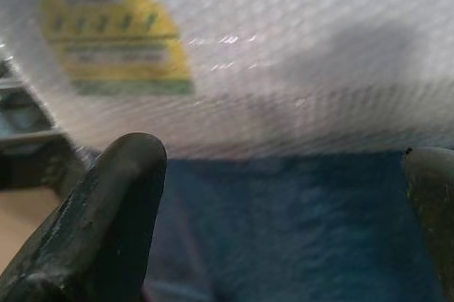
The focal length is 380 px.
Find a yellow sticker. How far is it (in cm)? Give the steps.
Pixel: (112, 37)
Endpoints: (43, 34), (179, 34)
Size in the image = 179 - 43 = 136 px
True size ≈ 7.8 cm
Distance = focal length · true size / size in the image = 380 · 7.8 / 136 = 21.8 cm
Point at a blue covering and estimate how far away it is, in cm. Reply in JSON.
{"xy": [306, 247], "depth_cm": 33.7}
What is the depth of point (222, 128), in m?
0.259
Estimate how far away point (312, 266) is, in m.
0.349
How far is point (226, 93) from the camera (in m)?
0.235
